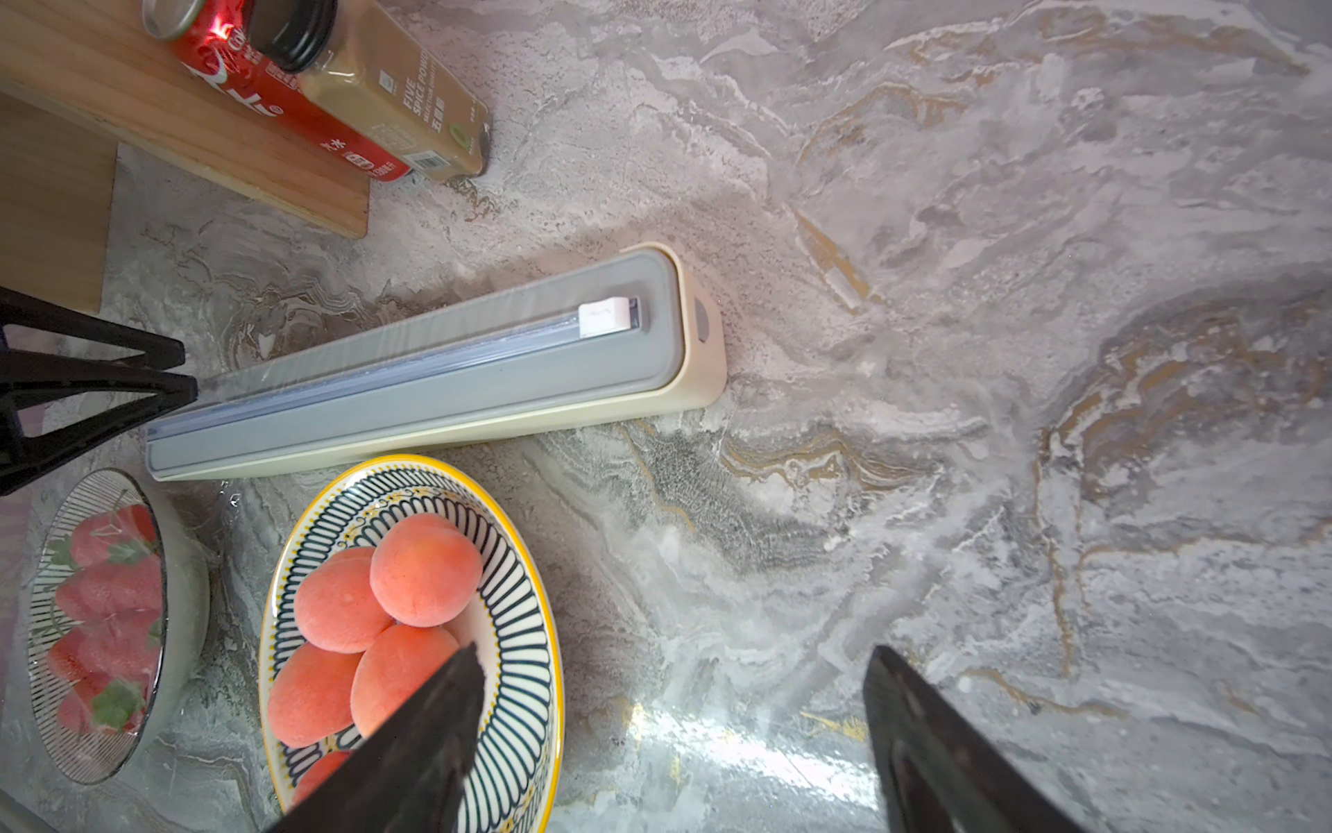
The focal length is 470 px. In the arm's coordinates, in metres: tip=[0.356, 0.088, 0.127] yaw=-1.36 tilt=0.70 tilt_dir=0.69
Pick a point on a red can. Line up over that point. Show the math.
Red can: pixel (201, 27)
Spot straight below the gripper: (767, 573)
Gap right in the picture ≈ -0.220 m
Gap up in the picture ≈ 0.218 m
Picture right, in the arm's axes = (cos(yaw), sin(yaw)) = (cos(-1.36), sin(-1.36)) = (0.209, -0.978)
Picture up, in the arm's axes = (-sin(yaw), cos(yaw)) = (0.978, 0.209)
Move = gap right * picture right + gap up * picture up = -0.220 * (0.209, -0.978) + 0.218 * (0.978, 0.209) = (0.167, 0.261) m
New position = tip + move = (0.356, 0.088) + (0.167, 0.261) = (0.523, 0.349) m
Distance to move = sqrt(0.167^2 + 0.261^2) = 0.310 m
Lined up before moving (within 0.02 m)? 0.310 >= 0.02, so no
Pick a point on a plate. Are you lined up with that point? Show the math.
Plate: pixel (395, 487)
Spot straight below the gripper: (767, 573)
Gap right in the picture ≈ -0.201 m
Gap up in the picture ≈ 0.033 m
Picture right, in the arm's axes = (cos(yaw), sin(yaw)) = (cos(-1.36), sin(-1.36)) = (0.209, -0.978)
Picture up, in the arm's axes = (-sin(yaw), cos(yaw)) = (0.978, 0.209)
Move = gap right * picture right + gap up * picture up = -0.201 * (0.209, -0.978) + 0.033 * (0.978, 0.209) = (-0.010, 0.203) m
New position = tip + move = (0.356, 0.088) + (-0.010, 0.203) = (0.346, 0.291) m
Distance to move = sqrt((-0.010)^2 + 0.203^2) = 0.203 m
Lined up (within 0.02 m)? 0.203 >= 0.02, so no
